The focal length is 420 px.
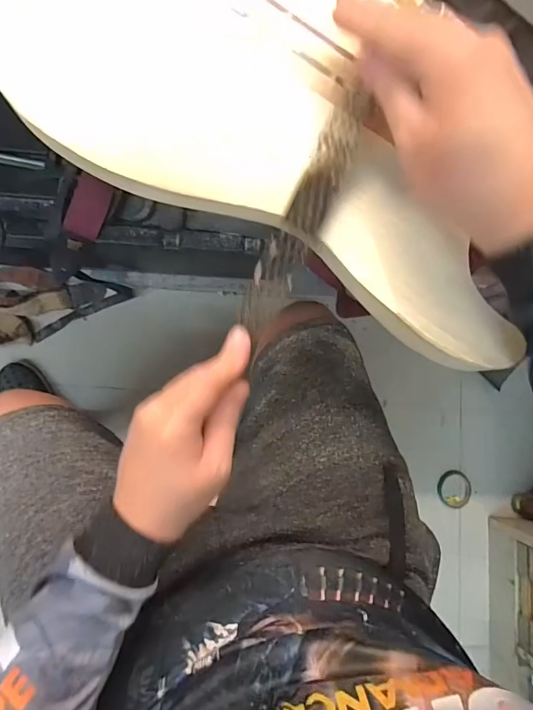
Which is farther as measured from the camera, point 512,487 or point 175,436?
point 512,487

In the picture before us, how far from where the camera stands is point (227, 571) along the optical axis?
1.346 ft

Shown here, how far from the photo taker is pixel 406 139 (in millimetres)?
247

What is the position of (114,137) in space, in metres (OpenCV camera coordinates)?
(-0.110, -0.157, 0.305)

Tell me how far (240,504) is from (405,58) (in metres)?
0.450

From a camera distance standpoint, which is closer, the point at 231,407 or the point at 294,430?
the point at 231,407

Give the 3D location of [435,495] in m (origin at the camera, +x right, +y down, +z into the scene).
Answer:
(0.464, 0.386, 1.163)

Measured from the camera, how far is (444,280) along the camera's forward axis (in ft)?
1.014

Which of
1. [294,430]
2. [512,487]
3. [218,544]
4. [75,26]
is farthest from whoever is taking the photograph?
[512,487]

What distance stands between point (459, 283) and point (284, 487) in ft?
0.964

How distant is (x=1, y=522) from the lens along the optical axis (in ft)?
1.492

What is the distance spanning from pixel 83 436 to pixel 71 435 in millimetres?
13

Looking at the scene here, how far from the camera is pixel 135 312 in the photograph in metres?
1.047

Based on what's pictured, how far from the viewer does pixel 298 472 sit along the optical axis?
0.487 m

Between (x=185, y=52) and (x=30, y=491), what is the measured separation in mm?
442

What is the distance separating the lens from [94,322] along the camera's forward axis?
1045 mm

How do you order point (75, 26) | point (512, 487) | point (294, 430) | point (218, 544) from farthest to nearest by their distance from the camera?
point (512, 487), point (294, 430), point (218, 544), point (75, 26)

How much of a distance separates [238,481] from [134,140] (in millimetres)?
388

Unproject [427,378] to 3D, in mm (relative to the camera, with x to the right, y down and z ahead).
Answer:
(449, 66, 1180)

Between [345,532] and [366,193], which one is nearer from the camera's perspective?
[366,193]

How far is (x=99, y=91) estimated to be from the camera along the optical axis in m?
0.299

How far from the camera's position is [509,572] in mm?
1043

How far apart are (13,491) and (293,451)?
0.310m
